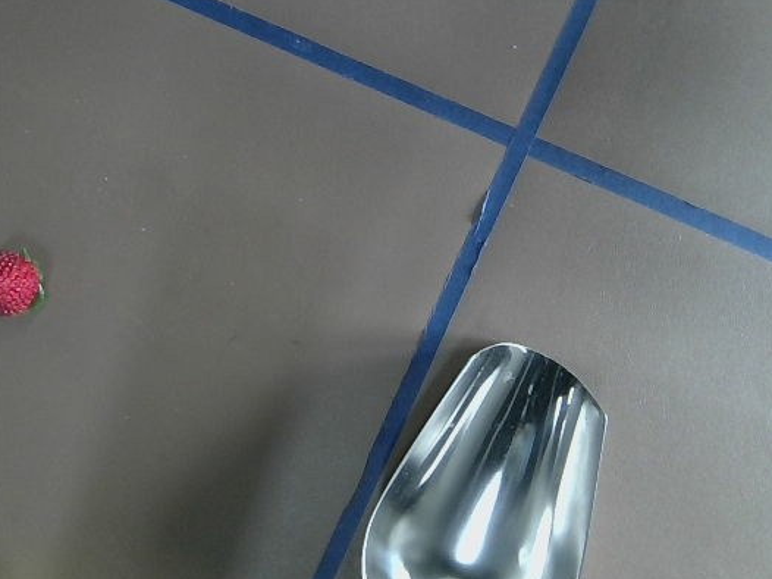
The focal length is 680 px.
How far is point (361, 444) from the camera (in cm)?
34.3
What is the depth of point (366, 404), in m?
0.34
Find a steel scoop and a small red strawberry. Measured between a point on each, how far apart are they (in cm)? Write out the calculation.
Steel scoop: pixel (480, 519), depth ≈ 31.7 cm
Small red strawberry: pixel (8, 288), depth ≈ 32.5 cm
Difference in the image plane ≈ 24.9 cm
Depth difference = 32.5 − 31.7 = 0.8 cm
Distance = √(difference in the image plane² + depth difference²) = √(24.9² + 0.8²) = 24.9 cm
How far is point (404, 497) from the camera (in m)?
0.32
